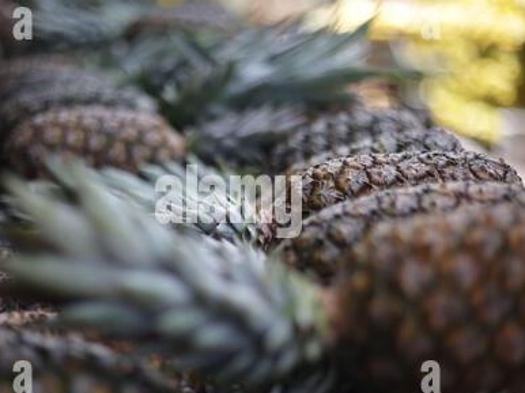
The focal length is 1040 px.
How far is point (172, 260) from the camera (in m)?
0.584
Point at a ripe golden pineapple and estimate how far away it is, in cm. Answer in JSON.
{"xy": [395, 173], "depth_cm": 77.3}
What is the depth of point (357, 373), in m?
0.628
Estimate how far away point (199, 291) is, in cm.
58.3
